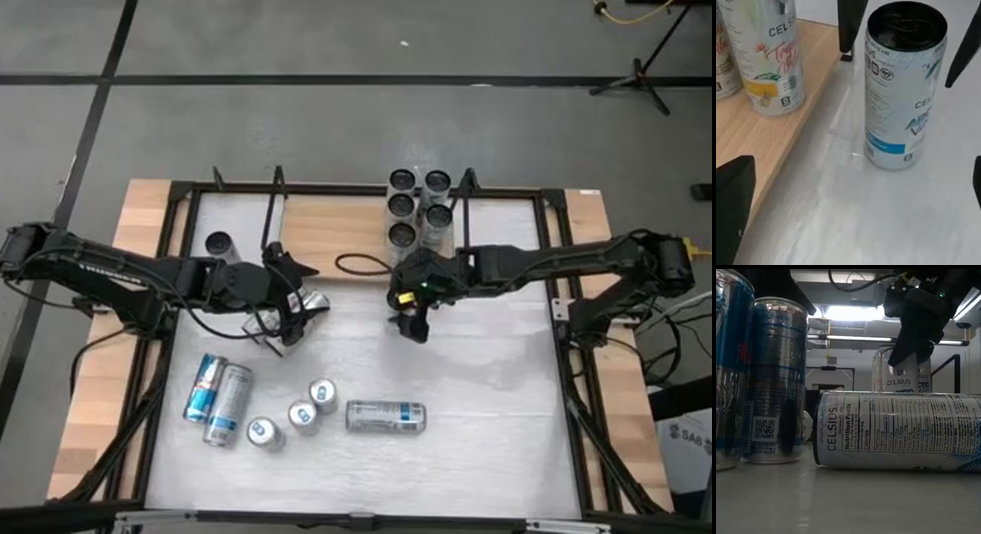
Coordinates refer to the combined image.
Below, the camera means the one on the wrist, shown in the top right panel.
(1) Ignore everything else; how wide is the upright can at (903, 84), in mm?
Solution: 52 mm
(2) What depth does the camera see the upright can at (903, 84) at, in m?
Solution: 0.240 m
